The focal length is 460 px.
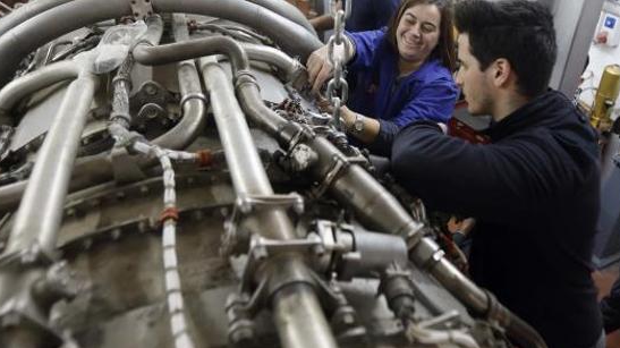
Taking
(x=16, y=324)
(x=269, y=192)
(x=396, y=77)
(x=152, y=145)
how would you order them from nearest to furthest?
(x=16, y=324)
(x=269, y=192)
(x=152, y=145)
(x=396, y=77)

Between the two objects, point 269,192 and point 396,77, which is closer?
point 269,192

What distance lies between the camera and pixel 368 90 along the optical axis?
198 centimetres

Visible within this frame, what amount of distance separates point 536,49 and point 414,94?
0.71m

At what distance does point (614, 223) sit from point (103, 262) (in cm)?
290

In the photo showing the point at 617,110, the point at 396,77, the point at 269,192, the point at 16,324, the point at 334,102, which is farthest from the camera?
the point at 617,110

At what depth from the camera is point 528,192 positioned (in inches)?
37.6

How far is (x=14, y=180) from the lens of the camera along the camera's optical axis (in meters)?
0.96

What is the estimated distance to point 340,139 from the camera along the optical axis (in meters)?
1.00

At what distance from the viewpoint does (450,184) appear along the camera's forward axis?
977mm

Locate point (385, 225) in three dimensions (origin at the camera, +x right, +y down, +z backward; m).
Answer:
(0.14, 0.09, -0.81)

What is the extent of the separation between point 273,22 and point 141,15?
1.22ft

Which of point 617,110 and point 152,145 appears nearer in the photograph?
point 152,145

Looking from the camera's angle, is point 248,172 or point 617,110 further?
point 617,110

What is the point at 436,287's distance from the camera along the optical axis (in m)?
0.89

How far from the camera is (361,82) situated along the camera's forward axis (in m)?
1.99

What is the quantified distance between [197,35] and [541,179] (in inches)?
40.0

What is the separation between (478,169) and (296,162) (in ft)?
1.30

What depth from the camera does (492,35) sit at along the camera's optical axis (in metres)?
1.06

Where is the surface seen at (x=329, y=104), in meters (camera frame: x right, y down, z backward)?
(0.06, -0.21, -1.35)

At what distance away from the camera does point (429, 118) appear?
5.27 ft

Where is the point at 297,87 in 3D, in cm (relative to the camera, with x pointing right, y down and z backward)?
(-3, -26, -138)

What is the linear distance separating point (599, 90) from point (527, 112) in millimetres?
2238
